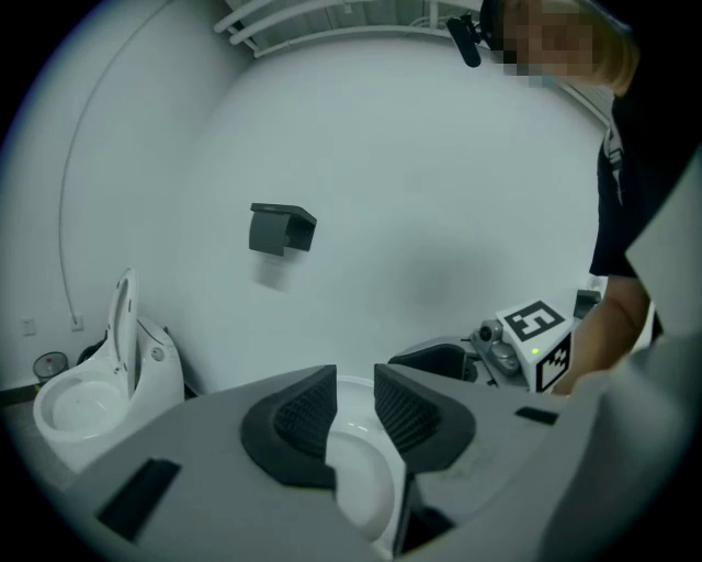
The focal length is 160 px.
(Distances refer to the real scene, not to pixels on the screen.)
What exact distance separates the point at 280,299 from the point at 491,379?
545 mm

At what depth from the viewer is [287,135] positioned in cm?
51.3

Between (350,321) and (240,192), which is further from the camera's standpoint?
(240,192)

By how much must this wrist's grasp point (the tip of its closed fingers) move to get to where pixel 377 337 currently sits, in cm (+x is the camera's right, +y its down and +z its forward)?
(6.2, 11.0, 34.4)

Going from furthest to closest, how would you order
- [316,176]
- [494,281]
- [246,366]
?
[246,366] > [316,176] > [494,281]

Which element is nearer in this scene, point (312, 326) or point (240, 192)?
point (312, 326)

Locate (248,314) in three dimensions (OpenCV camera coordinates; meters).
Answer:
(-0.383, 0.125, 0.539)

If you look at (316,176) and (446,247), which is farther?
(316,176)

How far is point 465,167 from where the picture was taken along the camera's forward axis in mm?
401

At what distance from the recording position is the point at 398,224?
1.453ft

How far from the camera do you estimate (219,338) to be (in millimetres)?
575

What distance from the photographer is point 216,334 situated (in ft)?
1.90

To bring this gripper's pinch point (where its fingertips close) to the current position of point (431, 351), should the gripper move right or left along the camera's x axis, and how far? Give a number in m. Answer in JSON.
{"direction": "right", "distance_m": 0.096}

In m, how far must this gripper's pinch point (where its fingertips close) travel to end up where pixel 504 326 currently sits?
0.16

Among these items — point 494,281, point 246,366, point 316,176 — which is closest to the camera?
point 494,281

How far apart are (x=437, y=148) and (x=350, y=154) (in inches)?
11.20

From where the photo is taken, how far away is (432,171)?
1.382 ft

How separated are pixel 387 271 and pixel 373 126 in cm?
51.4

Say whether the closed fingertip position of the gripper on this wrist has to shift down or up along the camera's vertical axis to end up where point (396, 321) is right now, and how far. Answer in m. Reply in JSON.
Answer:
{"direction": "down", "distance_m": 0.060}

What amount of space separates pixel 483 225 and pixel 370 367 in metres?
0.54

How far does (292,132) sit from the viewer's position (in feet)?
1.67

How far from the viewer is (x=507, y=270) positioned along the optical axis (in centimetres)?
38.3

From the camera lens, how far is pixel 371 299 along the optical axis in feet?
1.50

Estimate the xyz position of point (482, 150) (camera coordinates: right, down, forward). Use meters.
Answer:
(0.435, -0.439, 0.386)

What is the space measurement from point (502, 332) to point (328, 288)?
417 mm

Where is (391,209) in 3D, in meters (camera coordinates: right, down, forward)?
(0.108, -0.205, 0.446)

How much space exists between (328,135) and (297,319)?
0.66 metres
